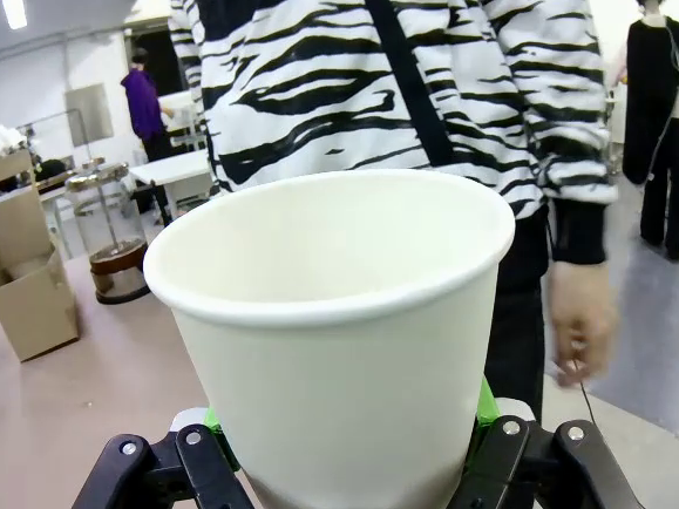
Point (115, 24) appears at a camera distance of 4.84m.
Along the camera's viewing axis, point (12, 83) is 4.30m out.
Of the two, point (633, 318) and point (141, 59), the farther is point (141, 59).
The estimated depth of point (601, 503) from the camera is 0.07m.
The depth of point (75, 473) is 0.24m.
